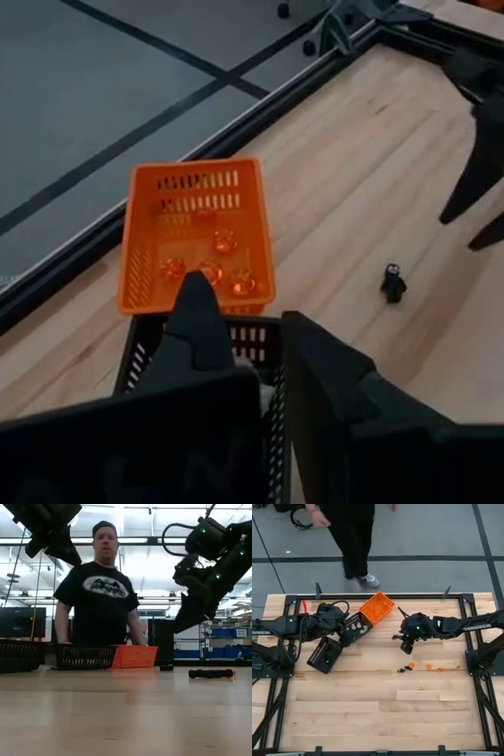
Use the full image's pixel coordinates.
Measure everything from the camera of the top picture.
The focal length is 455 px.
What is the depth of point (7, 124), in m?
1.942
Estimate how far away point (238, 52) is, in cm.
228.5
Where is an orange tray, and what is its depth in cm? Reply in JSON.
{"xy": [142, 238], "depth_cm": 38.9}
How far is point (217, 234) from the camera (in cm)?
42.7
